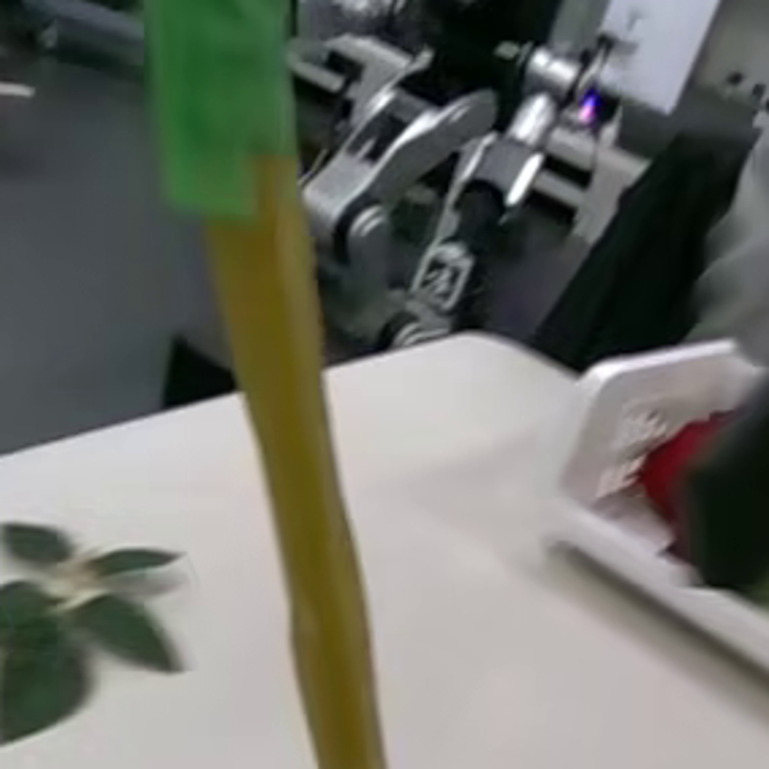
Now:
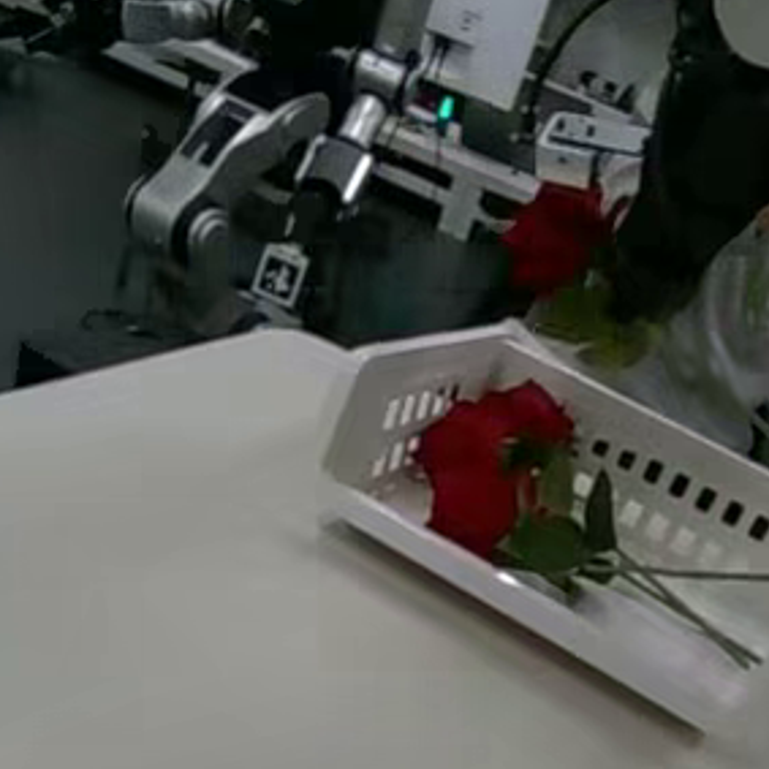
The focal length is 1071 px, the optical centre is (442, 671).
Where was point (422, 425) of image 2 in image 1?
[649, 445]
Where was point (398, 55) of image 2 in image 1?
[571, 55]
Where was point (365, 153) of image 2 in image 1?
[534, 154]
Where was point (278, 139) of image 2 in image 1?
[444, 138]
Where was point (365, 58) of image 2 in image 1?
[538, 57]
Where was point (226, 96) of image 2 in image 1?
[394, 94]
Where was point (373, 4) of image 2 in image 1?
[550, 2]
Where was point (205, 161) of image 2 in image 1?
[370, 159]
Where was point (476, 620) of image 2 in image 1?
[713, 659]
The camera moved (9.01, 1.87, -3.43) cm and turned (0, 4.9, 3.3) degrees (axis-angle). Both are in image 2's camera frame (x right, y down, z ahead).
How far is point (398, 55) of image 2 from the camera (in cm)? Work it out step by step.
Same point in image 1: (571, 55)
Lens distortion: too large to triangulate
Depth by eye ≈ 203.2 cm
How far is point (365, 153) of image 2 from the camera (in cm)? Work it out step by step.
Same point in image 1: (534, 154)
Lens distortion: small
Without the rotation = (534, 154) rotated by (0, -4.9, -3.3) degrees = (412, 153)
Disparity in x = 412 - 365 = 47 px
Pixels from centre = 412 - 442 = -30 px
Depth = (focal length * move right - pixels from centre * move ahead) / disparity = (1071 * 9.01 - (-30) * (-3.43)) / 47 = (9649.71 - 102.9) / 47 = 9546.81 / 47 = 203.1 cm
